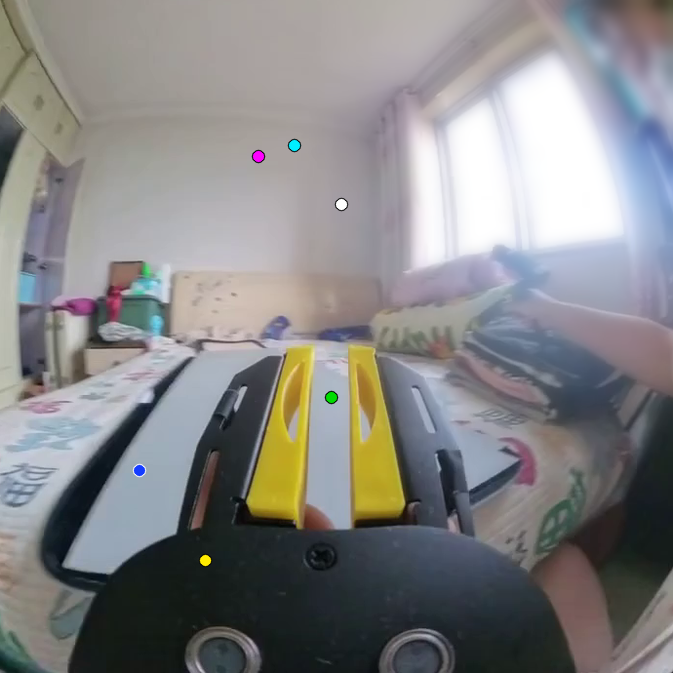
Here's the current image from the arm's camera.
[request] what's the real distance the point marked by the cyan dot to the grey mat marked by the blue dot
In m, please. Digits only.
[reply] 3.92
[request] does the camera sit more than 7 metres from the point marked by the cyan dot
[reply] No.
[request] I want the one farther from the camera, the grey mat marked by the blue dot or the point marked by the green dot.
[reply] point marked by the green dot
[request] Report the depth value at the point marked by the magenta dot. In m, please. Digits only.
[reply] 2.96
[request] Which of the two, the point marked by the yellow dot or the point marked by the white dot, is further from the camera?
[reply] point marked by the white dot
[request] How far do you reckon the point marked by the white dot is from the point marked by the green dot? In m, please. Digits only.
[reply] 3.32
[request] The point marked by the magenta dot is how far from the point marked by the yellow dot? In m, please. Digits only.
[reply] 3.85
